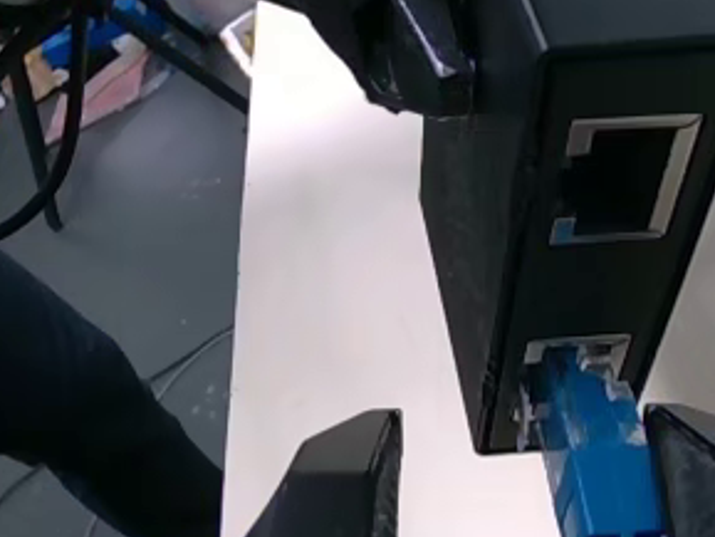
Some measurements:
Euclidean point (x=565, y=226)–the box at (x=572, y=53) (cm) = 1.8
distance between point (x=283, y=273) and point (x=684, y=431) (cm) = 24.4
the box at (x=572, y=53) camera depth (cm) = 8.0
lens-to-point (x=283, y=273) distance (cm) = 32.6
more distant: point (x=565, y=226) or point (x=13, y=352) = point (x=13, y=352)
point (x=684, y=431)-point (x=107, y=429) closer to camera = point (x=684, y=431)
